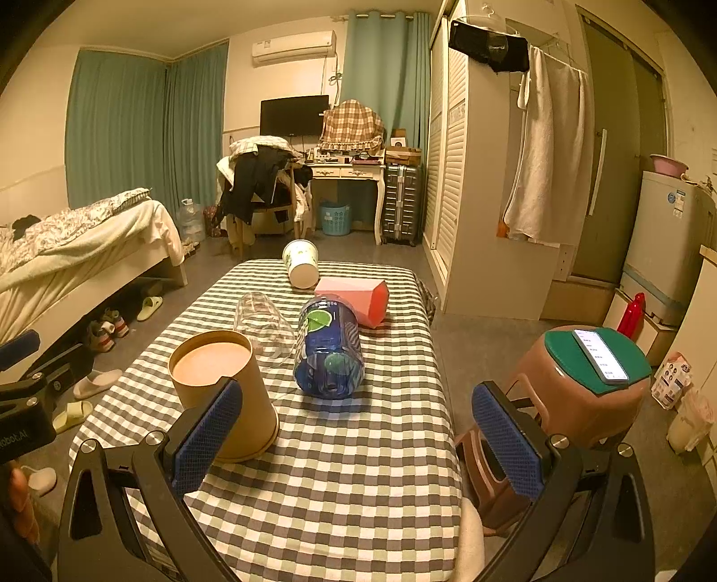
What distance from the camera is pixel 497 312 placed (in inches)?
53.22

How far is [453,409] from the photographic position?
847mm

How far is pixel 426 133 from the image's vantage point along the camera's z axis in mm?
2220

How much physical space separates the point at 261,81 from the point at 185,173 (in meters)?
1.488

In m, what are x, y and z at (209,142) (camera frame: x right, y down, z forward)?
(-1.762, -1.867, 2.520)

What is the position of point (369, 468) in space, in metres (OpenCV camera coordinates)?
(0.009, 0.137, 0.194)

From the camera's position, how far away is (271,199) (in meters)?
1.536

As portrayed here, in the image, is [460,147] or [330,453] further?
[460,147]

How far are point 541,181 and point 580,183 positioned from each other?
0.930ft

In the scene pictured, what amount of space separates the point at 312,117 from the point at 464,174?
1943mm

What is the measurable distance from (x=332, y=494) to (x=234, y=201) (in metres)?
1.801

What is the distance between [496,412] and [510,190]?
1.280 m

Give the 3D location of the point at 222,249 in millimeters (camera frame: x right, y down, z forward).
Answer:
(-1204, -449, 2214)

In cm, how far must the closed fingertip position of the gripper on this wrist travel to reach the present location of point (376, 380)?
16.7

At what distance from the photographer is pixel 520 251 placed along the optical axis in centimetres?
117.8

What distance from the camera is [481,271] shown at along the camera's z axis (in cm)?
125.6

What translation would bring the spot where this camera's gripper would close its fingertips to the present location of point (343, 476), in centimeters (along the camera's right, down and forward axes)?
(-1.3, 10.4, 5.8)

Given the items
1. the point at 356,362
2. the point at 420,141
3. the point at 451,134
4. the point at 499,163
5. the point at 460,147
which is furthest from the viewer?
the point at 420,141

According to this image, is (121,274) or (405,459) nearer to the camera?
(405,459)

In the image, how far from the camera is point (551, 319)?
1351 mm

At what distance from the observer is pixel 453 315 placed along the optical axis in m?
1.385

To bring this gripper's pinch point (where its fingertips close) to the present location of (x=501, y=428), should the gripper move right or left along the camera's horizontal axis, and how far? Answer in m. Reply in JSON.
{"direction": "right", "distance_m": 0.048}

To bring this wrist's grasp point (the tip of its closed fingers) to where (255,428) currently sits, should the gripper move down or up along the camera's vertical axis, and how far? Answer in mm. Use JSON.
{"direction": "down", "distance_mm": 65}

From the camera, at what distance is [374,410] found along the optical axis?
0.249 meters

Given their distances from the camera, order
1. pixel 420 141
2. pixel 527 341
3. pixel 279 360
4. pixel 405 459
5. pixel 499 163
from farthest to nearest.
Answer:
pixel 420 141, pixel 527 341, pixel 499 163, pixel 279 360, pixel 405 459

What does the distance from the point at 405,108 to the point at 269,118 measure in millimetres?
1369

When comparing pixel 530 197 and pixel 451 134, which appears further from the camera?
pixel 451 134
